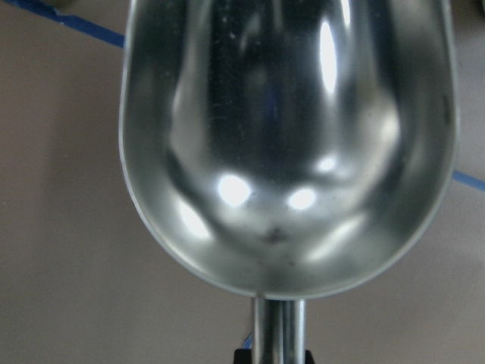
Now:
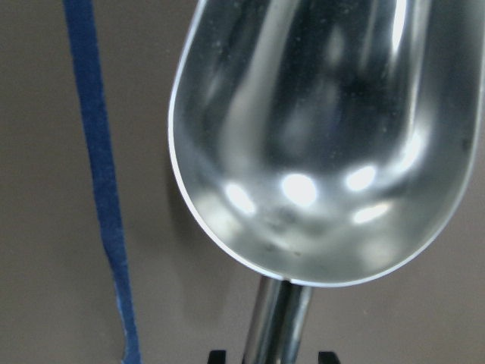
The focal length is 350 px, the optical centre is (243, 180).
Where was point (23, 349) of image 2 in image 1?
[211, 326]
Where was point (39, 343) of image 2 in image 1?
[219, 325]
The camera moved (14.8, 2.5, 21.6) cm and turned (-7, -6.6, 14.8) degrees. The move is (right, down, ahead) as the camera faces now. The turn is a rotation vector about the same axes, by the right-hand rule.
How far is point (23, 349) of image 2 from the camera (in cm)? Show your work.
Match in image 1: (211, 326)
Lens distortion: small
Corrected for the turn = (211, 326) rotated by (7, 6.6, -14.8) degrees = (283, 277)
Disparity in x = 283 − 23 = 260 px
Pixels from centre = 283 − 243 = 40 px
Depth = (focal length × move right − pixels from centre × move ahead) ÷ disparity = (350 × 14.8 − 40 × 21.6) ÷ 260 = (5180 − 864) ÷ 260 = 4316 ÷ 260 = 16.6 cm
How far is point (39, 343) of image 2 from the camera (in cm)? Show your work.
Match in image 1: (219, 325)
Lens distortion: small
Corrected for the turn = (219, 325) rotated by (7, 6.6, -14.8) degrees = (290, 274)
Disparity in x = 290 − 39 = 251 px
Pixels from centre = 290 − 243 = 47 px
Depth = (focal length × move right − pixels from centre × move ahead) ÷ disparity = (350 × 14.8 − 47 × 21.6) ÷ 251 = (5180 − 1015.2) ÷ 251 = 4164.8 ÷ 251 = 16.6 cm
